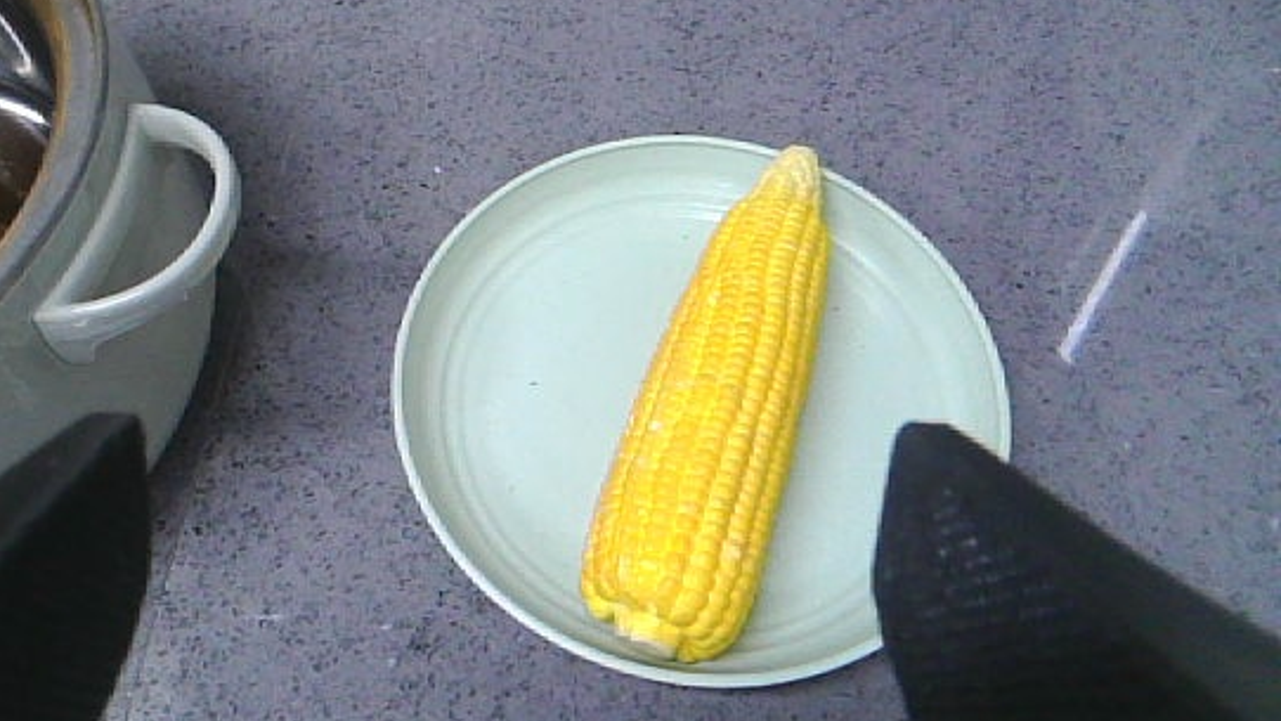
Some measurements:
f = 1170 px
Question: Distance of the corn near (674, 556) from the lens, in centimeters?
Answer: Around 32.4 cm.

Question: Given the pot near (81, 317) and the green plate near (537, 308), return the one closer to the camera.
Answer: The pot, it seems.

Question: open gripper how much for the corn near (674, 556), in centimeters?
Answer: roughly 4.6 cm

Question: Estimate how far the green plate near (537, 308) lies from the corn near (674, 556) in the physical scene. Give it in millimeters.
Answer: About 116 mm, straight-line.

